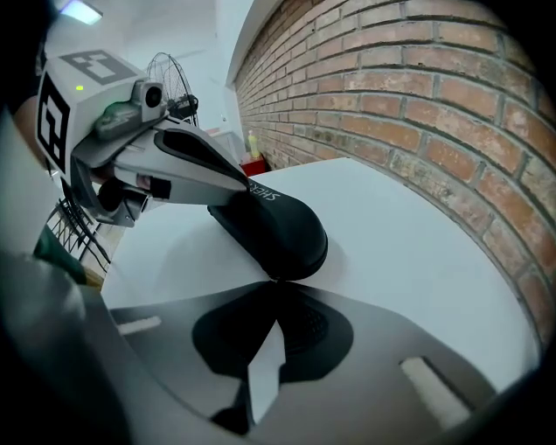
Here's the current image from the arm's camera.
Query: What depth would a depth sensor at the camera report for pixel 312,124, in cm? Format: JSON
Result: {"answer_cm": 43.0}
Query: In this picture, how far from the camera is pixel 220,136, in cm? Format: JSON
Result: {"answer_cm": 129.9}
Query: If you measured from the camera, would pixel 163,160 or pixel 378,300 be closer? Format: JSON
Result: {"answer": "pixel 163,160"}
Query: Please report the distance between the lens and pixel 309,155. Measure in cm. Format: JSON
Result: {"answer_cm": 53.1}
